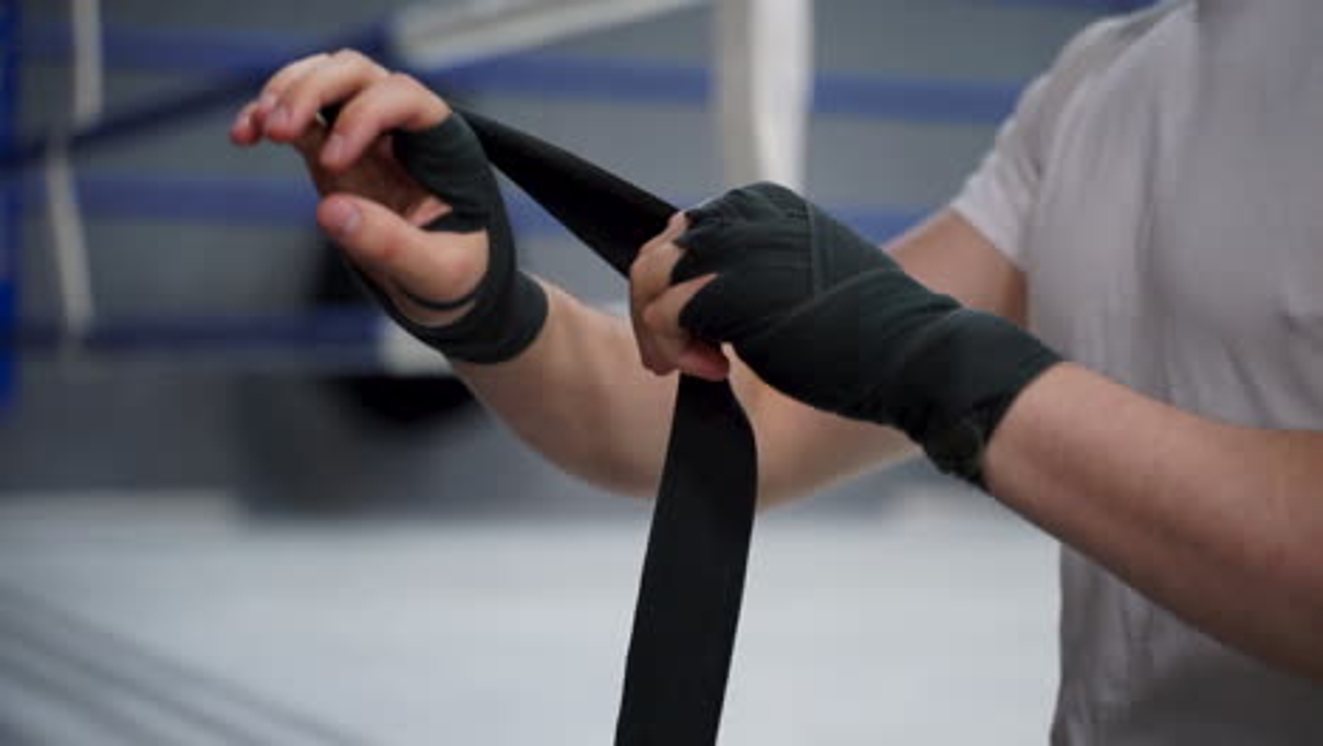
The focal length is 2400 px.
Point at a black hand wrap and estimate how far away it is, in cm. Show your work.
Location: (852, 326)
Endpoints: (685, 233), (1004, 411)
Apparent size = √((1004 − 685)² + (411 − 233)²) = 365 px
Physical size ≈ 17.0 cm
Distance from the camera = focal length × physical size ÷ apparent size = 2400 × 17.0 ÷ 365 = 111.8 cm
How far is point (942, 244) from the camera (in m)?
1.510
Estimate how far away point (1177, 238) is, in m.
1.300
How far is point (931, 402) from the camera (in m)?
1.101
